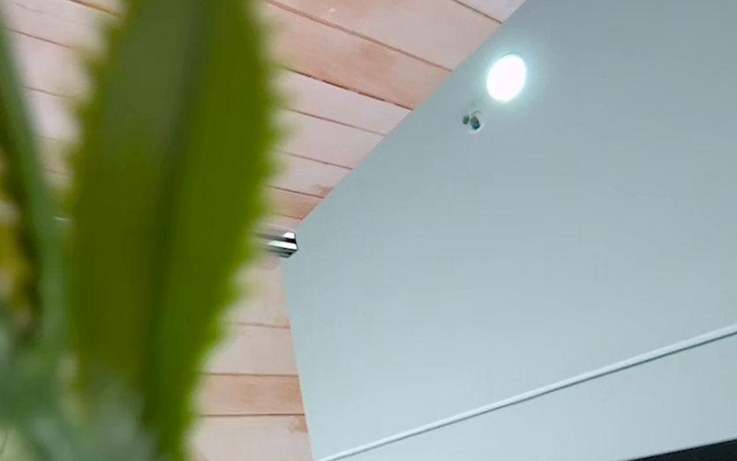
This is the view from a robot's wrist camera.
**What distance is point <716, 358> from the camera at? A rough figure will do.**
The range from the camera to point <716, 358> is 5 ft.

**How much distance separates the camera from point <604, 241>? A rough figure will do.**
From the viewpoint of this photo, point <604, 241> is 6 ft away.

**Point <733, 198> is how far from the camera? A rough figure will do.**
Measured from the camera, point <733, 198> is 5 ft away.

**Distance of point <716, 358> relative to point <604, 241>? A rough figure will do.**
Point <716, 358> lies at a distance from point <604, 241> of about 1 ft.

